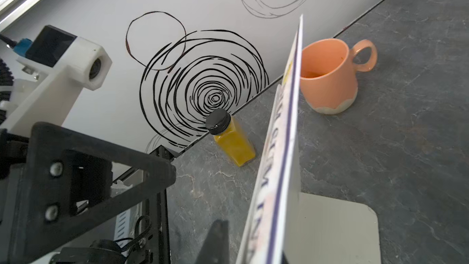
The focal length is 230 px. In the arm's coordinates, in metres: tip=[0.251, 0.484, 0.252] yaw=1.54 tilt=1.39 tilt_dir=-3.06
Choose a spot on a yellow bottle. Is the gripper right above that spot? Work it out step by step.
Yellow bottle: pixel (234, 143)
Where the gripper would land: below the image
Offset right in the image ≈ -0.109 m
Offset up in the image ≈ 0.216 m
Image right, in the arm's axes = (cos(yaw), sin(yaw)) = (cos(1.54), sin(1.54)) = (0.031, 1.000)
Image up, in the arm's axes = (-sin(yaw), cos(yaw)) = (-1.000, 0.031)
Move = offset right × image right + offset up × image up = -0.109 × (0.031, 1.000) + 0.216 × (-1.000, 0.031) = (-0.219, -0.102) m
Goal = tip + move = (0.251, 0.484) + (-0.219, -0.102) = (0.032, 0.382) m
Length of the move = √((-0.219)² + (-0.102)²) = 0.242 m
Lined up (within 0.02 m)? 0.242 ≥ 0.02, so no
